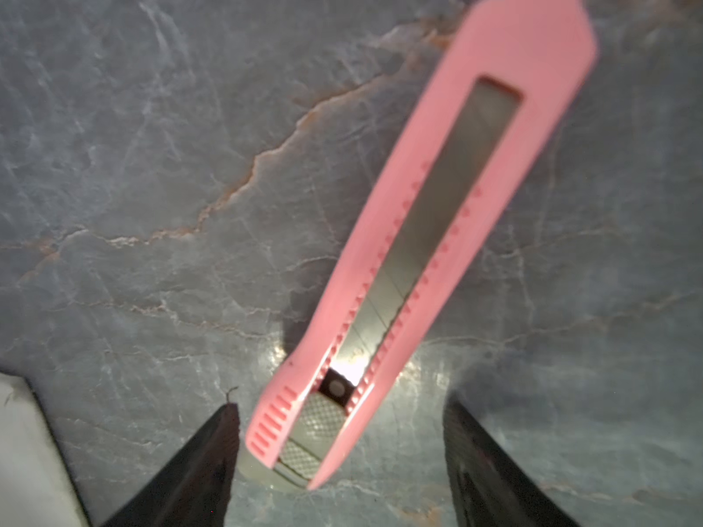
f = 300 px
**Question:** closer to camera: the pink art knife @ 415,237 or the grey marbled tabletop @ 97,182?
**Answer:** pink art knife

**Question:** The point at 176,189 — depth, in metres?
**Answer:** 0.088

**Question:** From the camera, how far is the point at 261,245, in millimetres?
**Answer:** 88

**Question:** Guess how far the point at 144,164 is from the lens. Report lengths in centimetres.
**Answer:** 8.7

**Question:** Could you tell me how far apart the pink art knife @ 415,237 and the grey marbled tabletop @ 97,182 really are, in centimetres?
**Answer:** 10.5

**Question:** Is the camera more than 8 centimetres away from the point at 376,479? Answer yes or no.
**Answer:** Yes

